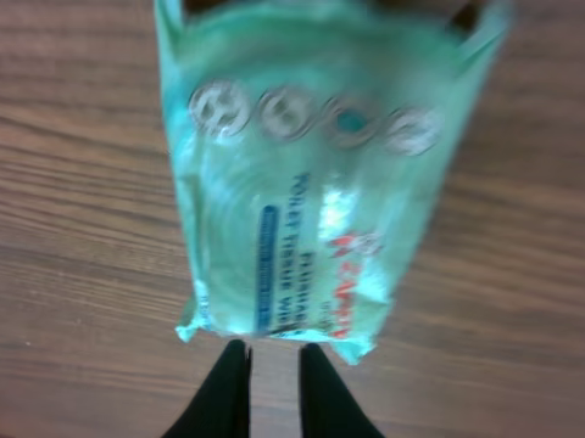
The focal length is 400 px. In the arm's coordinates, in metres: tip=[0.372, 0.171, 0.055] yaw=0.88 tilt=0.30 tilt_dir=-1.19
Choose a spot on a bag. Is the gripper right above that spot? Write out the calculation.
Bag: at (319, 90)
Spot straight below the gripper: (298, 280)
Error right in the picture ≈ 0.003 m
Error up in the picture ≈ 0.053 m
Picture right, in the arm's axes = (cos(yaw), sin(yaw)) = (cos(0.88), sin(0.88)) = (0.637, 0.771)
Picture up, in the arm's axes = (-sin(yaw), cos(yaw)) = (-0.771, 0.637)
Move = error right · picture right + error up · picture up = 0.003 · (0.637, 0.771) + 0.053 · (-0.771, 0.637) = (-0.039, 0.036) m
Target = tip + move = (0.372, 0.171) + (-0.039, 0.036) = (0.333, 0.207) m
Length of the move = √((-0.039)² + 0.036²) = 0.053 m
Lined up (within 0.02 m)? 0.053 ≥ 0.02, so no
